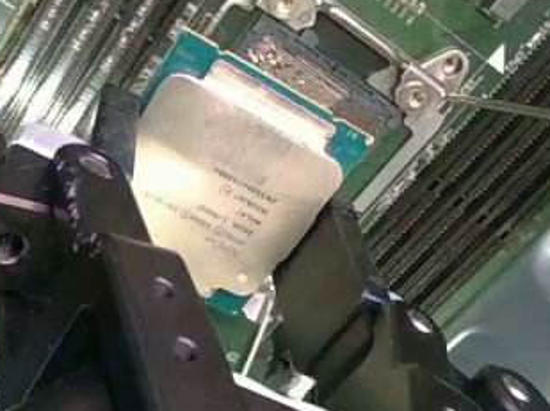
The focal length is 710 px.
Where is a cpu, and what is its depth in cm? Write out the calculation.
Location: (241, 182)
Endpoints: (139, 127), (306, 228)
Apparent size = sqrt((306 - 139)**2 + (228 - 127)**2) = 195 px
Actual size ~ 4.1 cm
Depth = focal length * actual size / apparent size = 710 * 4.1 / 195 = 14.9 cm
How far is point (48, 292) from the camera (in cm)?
10.8
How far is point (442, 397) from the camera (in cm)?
9.7
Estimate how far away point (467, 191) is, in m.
0.216
